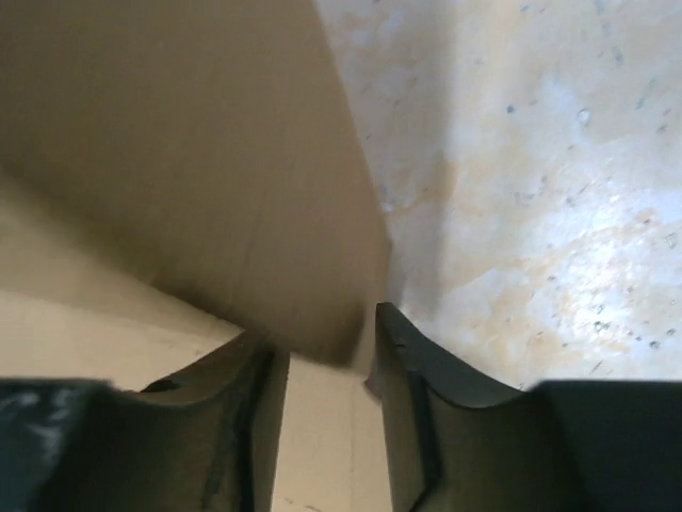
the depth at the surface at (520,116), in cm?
16.1 cm
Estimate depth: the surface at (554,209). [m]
0.165 m
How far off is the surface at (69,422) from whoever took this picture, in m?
0.033 m
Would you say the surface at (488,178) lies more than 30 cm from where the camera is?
no
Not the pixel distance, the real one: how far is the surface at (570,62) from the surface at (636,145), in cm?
3.9 cm
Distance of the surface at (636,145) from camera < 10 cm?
no
